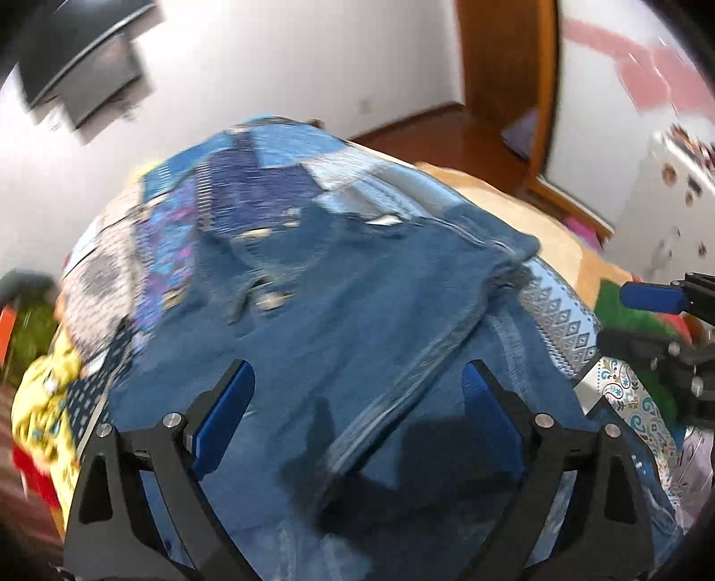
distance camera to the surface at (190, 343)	23.0 cm.
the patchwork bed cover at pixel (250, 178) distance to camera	44.8 cm.
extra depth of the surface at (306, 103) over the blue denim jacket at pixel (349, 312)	100.3 cm.
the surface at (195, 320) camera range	24.1 cm.
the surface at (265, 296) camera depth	24.6 cm.
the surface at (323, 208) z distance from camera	30.7 cm.
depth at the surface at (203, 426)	6.6 cm.
